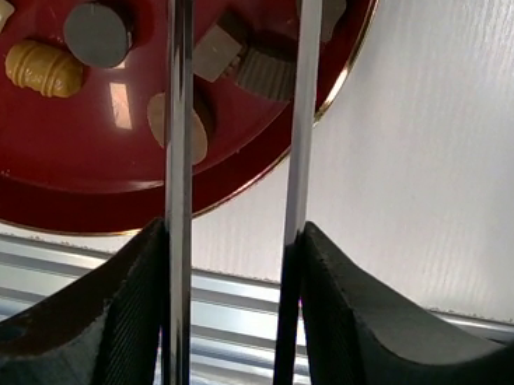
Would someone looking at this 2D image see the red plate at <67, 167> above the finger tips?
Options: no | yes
yes
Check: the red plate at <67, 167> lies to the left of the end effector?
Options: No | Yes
Yes
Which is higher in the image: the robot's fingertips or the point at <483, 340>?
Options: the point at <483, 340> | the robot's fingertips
the robot's fingertips
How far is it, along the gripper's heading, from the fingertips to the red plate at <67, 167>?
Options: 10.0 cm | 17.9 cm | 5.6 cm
10.0 cm
